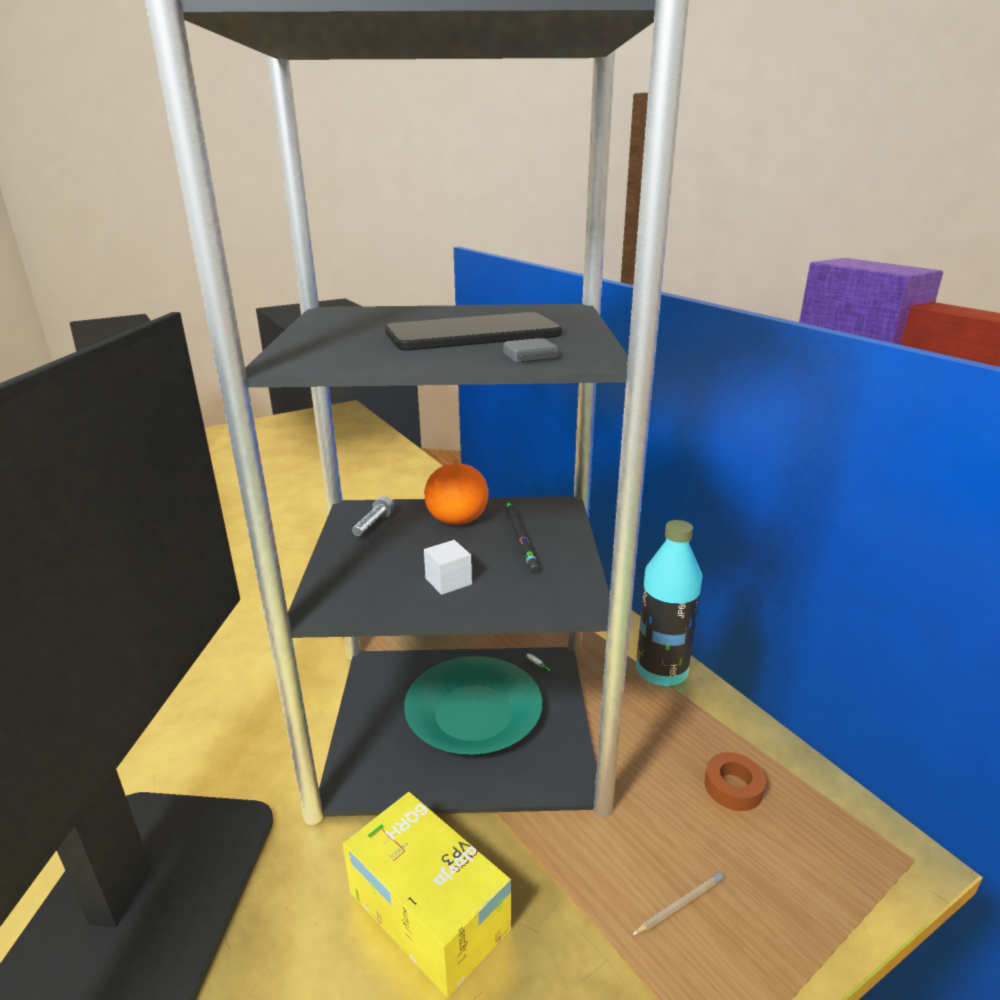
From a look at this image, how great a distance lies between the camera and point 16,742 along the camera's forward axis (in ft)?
1.520

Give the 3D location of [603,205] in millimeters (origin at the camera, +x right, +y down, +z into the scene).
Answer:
(100, -284, 676)

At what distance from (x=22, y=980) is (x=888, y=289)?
2064mm

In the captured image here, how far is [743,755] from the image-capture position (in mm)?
743

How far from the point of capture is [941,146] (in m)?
2.648

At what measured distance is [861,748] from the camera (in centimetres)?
110.6

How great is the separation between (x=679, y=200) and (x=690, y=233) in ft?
0.459

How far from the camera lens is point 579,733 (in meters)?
0.789

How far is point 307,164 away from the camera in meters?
3.088

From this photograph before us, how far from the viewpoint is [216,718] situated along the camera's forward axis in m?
0.826

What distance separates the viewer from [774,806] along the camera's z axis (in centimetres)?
70.8

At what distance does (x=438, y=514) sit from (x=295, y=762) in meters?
0.276

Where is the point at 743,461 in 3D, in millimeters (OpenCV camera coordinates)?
(408, -65, 1173)

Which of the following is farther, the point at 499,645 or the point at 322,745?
the point at 499,645

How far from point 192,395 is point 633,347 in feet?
1.395

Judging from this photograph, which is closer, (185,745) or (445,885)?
(445,885)

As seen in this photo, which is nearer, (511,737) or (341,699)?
(511,737)

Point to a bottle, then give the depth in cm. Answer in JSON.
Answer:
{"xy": [669, 609], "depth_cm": 81.6}
